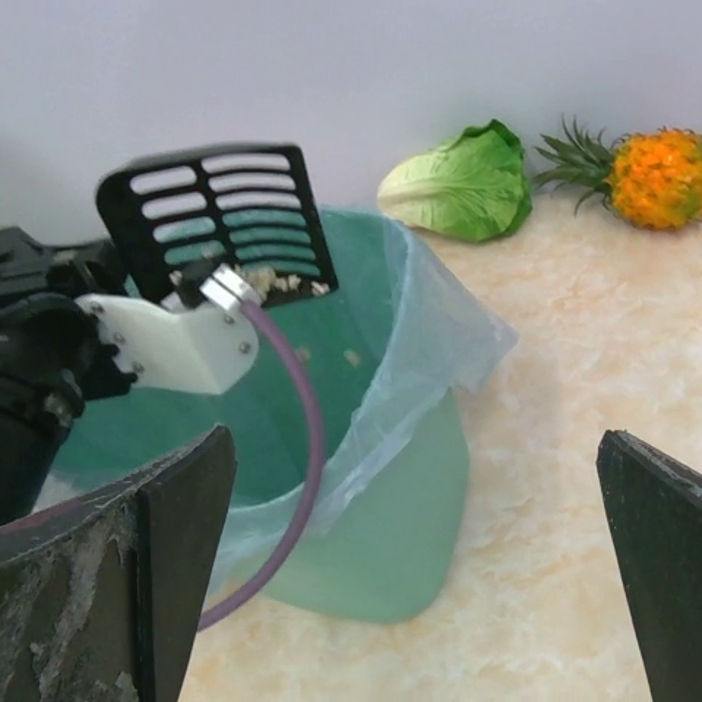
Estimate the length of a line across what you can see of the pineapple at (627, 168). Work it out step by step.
Physical size ≈ 8.3 cm
Edges: (623, 218), (630, 135)
Size in the image = sqrt((630 - 623)^2 + (218 - 135)^2) = 83 px
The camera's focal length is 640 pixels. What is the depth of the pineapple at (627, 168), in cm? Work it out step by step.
Distance from the camera = focal length * physical size / size in the image = 640 * 8.3 / 83 = 64.0 cm
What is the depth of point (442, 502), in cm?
46.2
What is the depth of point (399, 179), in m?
0.73
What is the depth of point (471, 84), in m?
0.68
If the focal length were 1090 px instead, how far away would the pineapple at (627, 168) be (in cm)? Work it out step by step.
Distance from the camera = focal length * physical size / size in the image = 1090 * 8.3 / 83 = 109.0 cm
